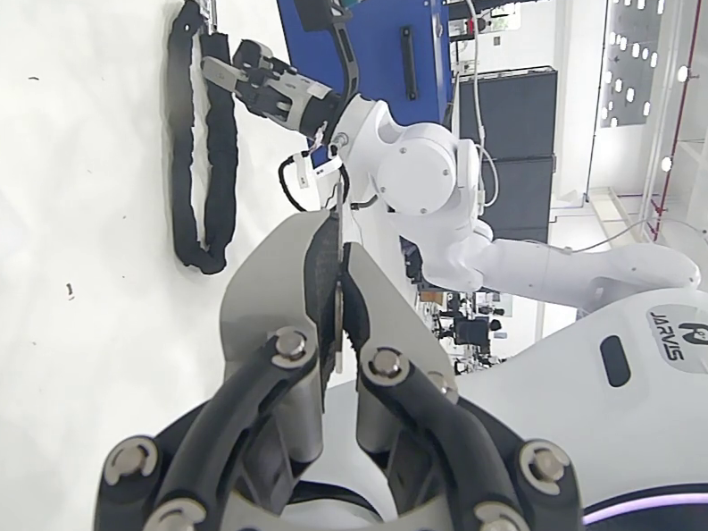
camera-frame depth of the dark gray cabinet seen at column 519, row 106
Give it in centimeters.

358.3 centimetres

